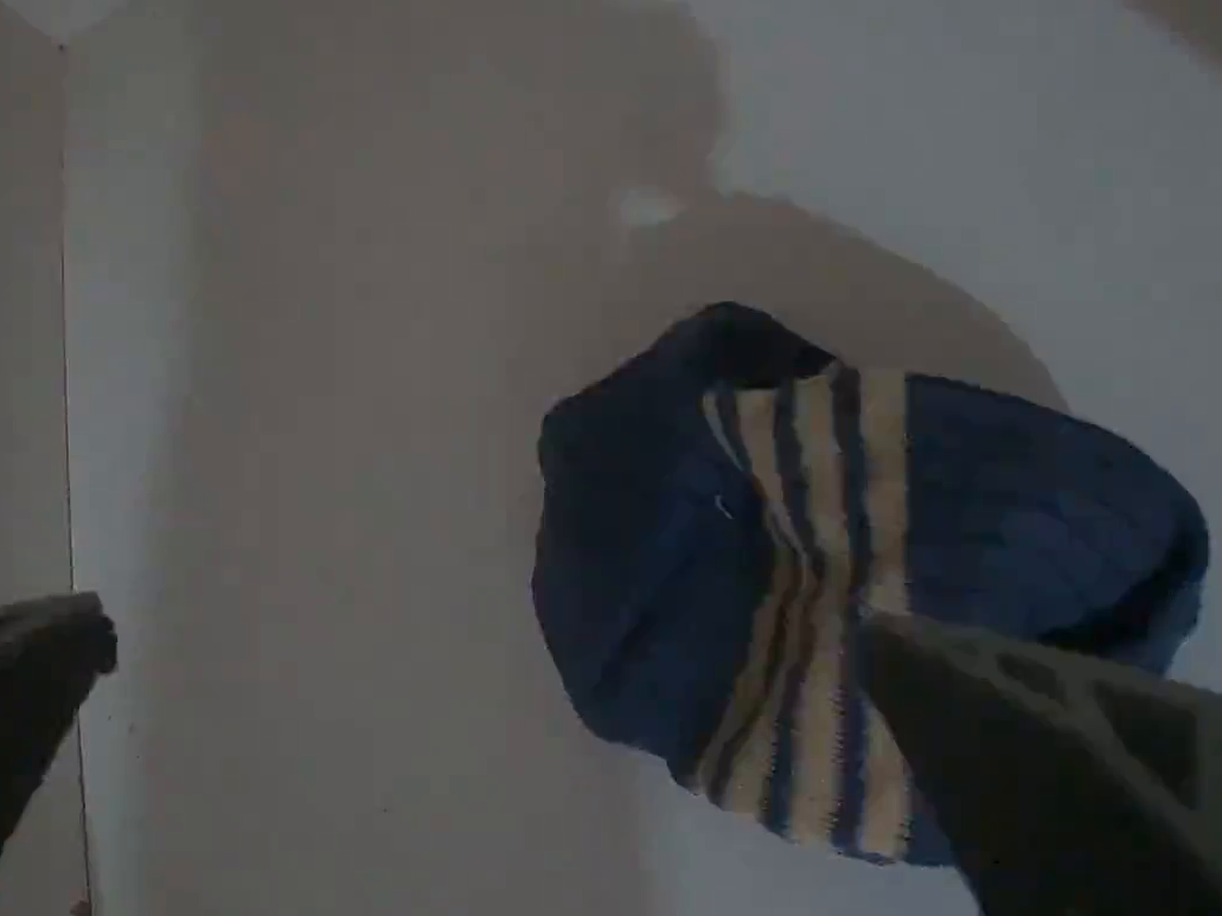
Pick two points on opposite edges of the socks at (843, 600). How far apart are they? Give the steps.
Physical size ≈ 8.3 cm
Edges: (767, 831), (919, 374)
Size in the image = √((919 - 767)² + (831 - 374)²) = 482 px
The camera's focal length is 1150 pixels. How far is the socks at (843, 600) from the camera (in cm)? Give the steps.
Depth = focal length × physical size / size in the image = 1150 × 8.3 / 482 = 19.8 cm
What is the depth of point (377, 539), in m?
0.318
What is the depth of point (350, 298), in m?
0.367
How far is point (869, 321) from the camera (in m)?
0.264
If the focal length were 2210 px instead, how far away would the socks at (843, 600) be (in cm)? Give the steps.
Depth = focal length × physical size / size in the image = 2210 × 8.3 / 482 = 38.1 cm
